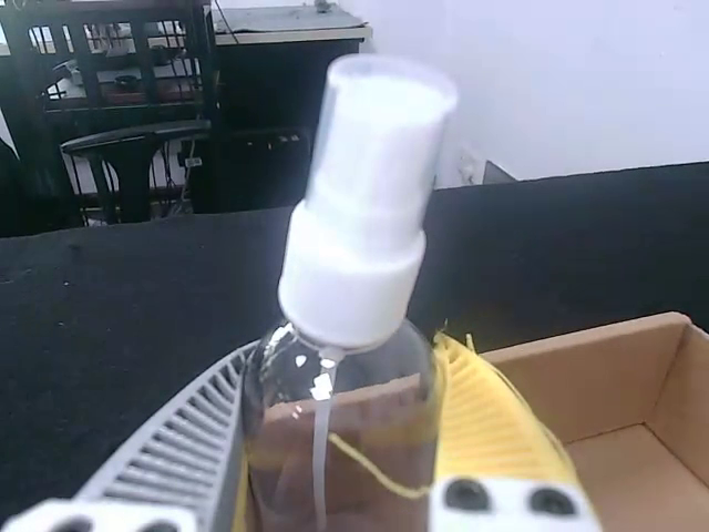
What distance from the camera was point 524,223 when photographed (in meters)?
0.386

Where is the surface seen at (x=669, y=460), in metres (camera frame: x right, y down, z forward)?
(0.130, 0.079, 0.199)

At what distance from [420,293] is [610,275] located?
0.128m

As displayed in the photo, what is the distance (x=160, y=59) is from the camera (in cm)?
100.4

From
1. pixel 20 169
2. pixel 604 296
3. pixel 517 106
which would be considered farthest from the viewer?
pixel 517 106

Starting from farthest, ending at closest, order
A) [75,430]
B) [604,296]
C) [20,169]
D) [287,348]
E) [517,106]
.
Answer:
[517,106] > [20,169] > [604,296] > [75,430] > [287,348]

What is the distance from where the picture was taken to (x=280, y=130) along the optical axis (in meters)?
1.439

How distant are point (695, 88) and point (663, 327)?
84.8 centimetres

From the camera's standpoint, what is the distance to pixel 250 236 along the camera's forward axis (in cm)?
34.9

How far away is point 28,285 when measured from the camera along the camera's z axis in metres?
0.299

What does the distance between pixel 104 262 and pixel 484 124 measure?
1323 mm

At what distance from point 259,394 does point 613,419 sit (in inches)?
6.51

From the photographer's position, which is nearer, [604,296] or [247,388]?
[247,388]

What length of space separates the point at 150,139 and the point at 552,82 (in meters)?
0.882

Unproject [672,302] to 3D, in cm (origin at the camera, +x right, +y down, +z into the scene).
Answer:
(20.0, 2.5, 30.5)

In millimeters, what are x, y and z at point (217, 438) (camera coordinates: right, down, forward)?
(-23, 32, 92)

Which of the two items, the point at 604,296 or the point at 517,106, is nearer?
the point at 604,296

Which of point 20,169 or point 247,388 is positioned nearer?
point 247,388

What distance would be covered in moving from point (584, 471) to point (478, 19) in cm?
144.2

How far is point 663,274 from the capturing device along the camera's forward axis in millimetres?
330

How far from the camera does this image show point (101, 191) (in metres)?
1.300

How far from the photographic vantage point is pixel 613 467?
7.75 inches

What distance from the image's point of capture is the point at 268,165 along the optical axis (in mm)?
1483
